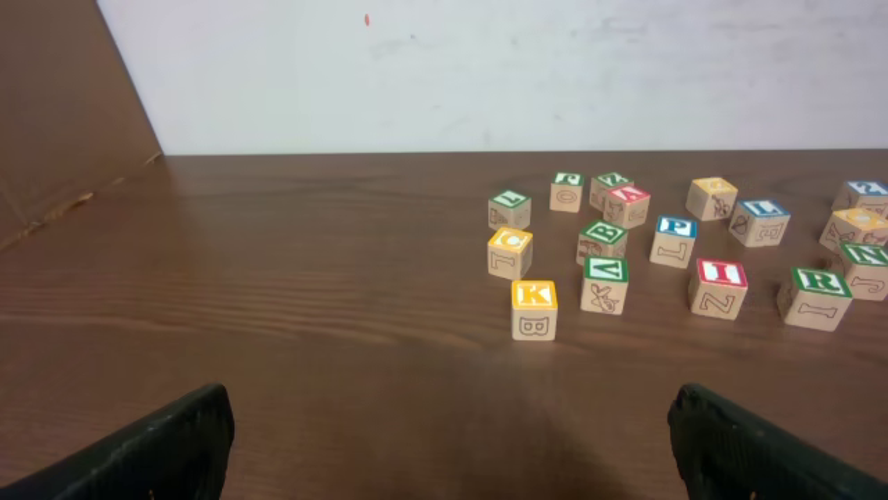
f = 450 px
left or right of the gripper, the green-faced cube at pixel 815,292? right
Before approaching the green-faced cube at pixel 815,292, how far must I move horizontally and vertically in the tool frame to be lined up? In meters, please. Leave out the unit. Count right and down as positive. 0.243, 0.082
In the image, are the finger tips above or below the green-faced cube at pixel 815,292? below
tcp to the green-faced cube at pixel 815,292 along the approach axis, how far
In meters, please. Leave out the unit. 0.182
